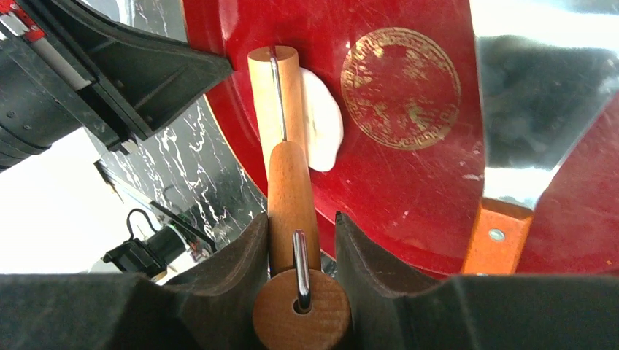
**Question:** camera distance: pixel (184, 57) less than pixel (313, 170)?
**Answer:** yes

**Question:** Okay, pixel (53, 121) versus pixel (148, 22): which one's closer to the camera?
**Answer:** pixel (53, 121)

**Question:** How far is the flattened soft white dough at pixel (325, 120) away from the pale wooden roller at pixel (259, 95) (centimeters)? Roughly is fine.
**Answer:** 5 centimeters

